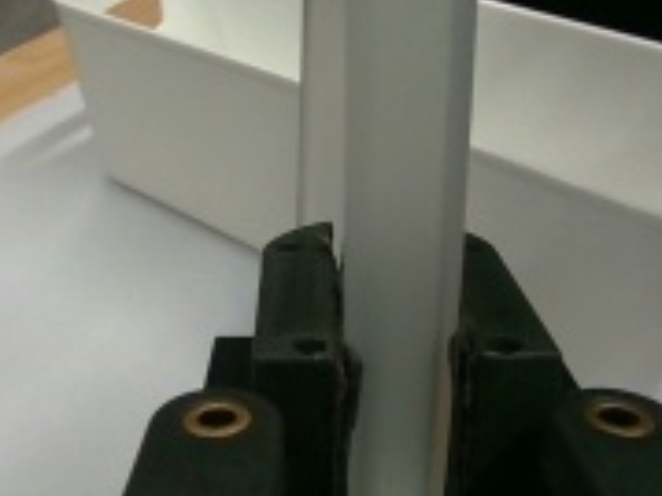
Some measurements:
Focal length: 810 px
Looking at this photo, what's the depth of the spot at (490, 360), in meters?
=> 0.077 meters
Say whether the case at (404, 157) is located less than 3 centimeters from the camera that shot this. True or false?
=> false
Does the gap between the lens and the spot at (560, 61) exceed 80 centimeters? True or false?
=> false
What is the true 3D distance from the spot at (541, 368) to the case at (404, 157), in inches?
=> 1.0 inches
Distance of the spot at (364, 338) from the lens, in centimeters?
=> 8.0 centimeters
